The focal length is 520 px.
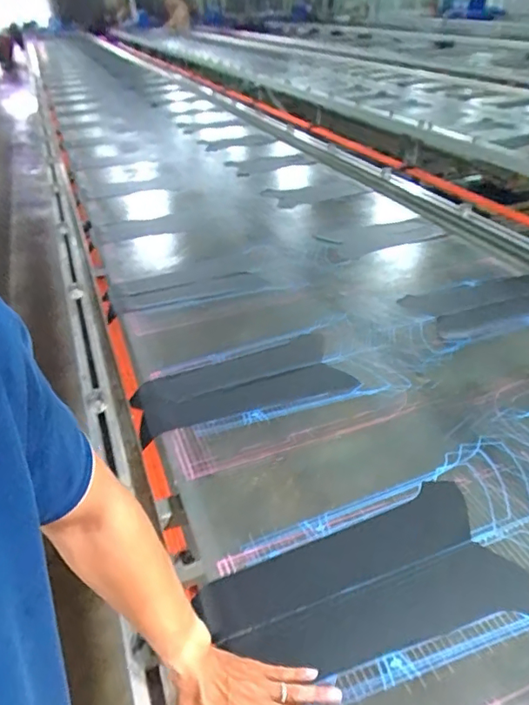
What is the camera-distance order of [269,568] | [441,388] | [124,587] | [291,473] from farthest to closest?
[441,388]
[291,473]
[269,568]
[124,587]

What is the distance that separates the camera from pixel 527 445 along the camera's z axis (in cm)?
95.7

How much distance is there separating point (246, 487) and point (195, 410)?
0.267 metres

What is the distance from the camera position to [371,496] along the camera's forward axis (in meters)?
0.876

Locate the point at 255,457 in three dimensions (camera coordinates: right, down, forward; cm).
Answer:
(-1.7, 19.1, 95.8)

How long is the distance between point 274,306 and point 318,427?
22.37 inches

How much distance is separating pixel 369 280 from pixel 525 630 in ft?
3.676

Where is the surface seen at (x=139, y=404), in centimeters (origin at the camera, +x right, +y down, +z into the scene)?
(-27.1, 11.3, 114.1)

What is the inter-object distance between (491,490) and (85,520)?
681 millimetres

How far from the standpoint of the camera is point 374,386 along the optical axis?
1141 mm

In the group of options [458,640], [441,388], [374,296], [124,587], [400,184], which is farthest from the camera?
[400,184]

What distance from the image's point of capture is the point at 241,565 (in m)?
0.774

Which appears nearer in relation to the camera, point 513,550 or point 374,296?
point 513,550

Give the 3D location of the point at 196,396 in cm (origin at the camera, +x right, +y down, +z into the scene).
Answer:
(-15.2, 9.8, 116.8)

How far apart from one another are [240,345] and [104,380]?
12.79 inches

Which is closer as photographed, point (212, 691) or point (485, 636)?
point (212, 691)

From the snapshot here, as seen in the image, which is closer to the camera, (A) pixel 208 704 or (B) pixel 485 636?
(A) pixel 208 704

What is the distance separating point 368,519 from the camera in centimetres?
84.3

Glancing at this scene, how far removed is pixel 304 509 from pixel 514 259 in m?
1.344

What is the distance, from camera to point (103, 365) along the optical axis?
1.180 meters

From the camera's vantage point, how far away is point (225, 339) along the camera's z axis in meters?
1.386

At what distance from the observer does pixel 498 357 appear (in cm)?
120.7

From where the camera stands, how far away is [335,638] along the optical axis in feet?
2.300
